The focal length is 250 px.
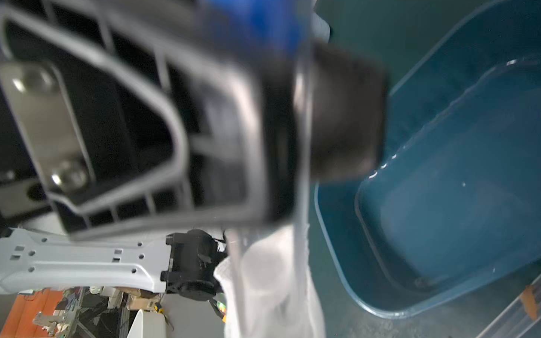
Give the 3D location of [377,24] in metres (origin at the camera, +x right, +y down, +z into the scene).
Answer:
(0.164, -0.205, 0.387)

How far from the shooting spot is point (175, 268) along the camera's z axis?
33.7 cm

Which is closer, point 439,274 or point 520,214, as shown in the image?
point 520,214

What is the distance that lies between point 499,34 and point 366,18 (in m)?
0.23

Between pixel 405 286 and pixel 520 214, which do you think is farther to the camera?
pixel 405 286

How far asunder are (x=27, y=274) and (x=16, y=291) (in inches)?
0.96

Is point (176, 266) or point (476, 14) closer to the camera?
point (476, 14)

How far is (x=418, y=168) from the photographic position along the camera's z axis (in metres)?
0.27

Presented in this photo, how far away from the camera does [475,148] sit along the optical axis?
233 mm

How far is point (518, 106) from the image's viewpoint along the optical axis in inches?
8.57

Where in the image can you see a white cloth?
(272, 315)

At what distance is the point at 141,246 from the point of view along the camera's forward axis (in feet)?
1.09

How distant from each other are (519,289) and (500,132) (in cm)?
12.1

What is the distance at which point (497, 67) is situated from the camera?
0.24 m

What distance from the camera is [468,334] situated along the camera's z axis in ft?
0.65

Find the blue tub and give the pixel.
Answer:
[446, 287]

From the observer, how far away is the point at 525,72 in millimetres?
220

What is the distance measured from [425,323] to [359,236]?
0.306 feet

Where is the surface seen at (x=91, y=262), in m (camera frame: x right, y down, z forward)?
(-0.219, 0.106, 0.303)
